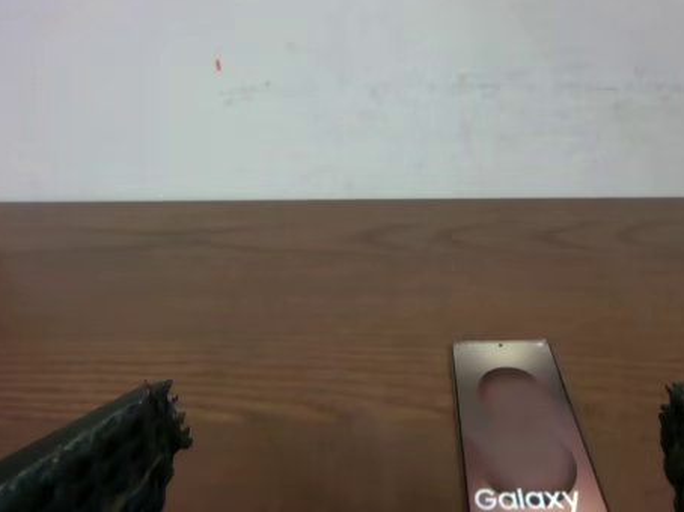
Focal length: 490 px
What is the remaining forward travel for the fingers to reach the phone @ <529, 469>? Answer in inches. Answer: 4.9 inches
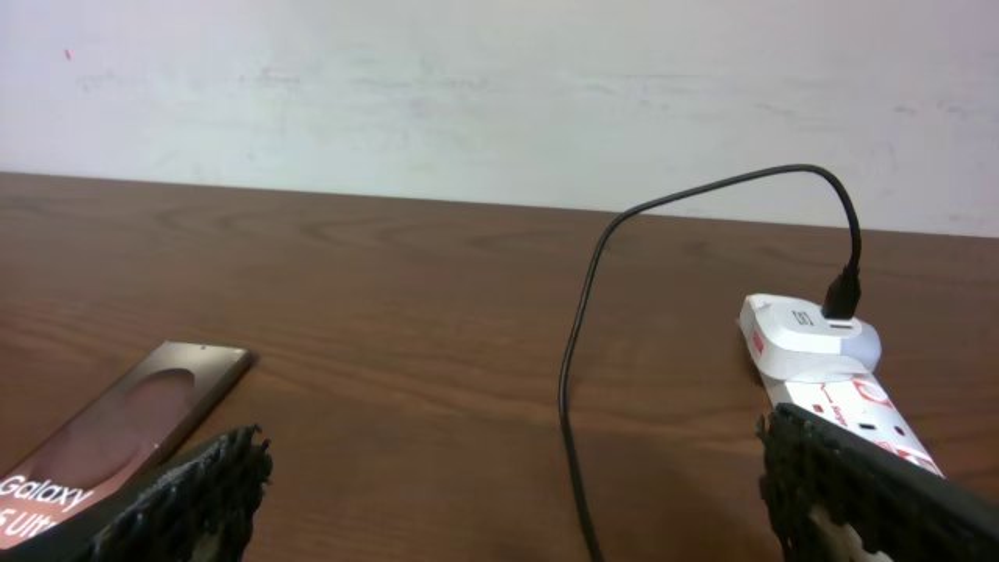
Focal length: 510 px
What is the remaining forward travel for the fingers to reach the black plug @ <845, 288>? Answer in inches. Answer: 8.2 inches
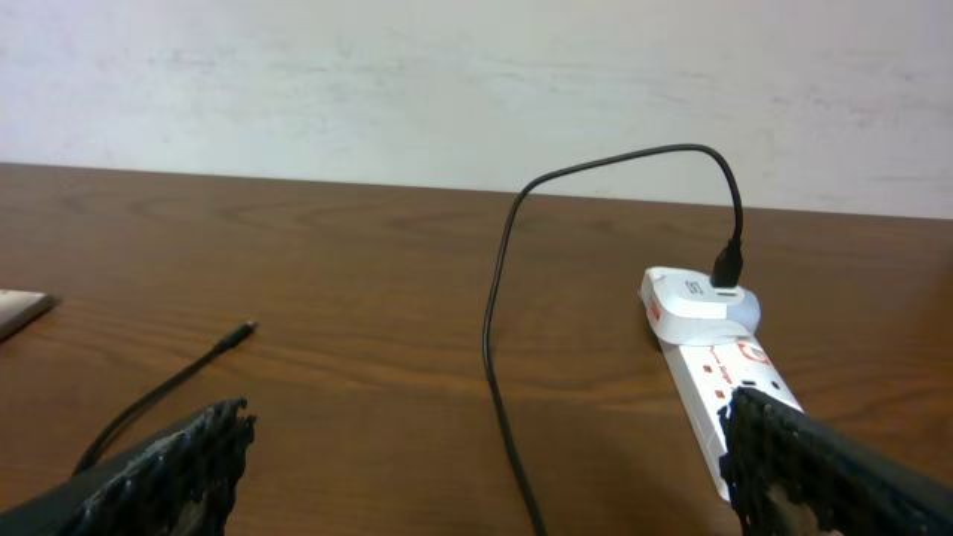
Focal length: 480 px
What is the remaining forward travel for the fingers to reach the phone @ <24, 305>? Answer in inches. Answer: 9.9 inches
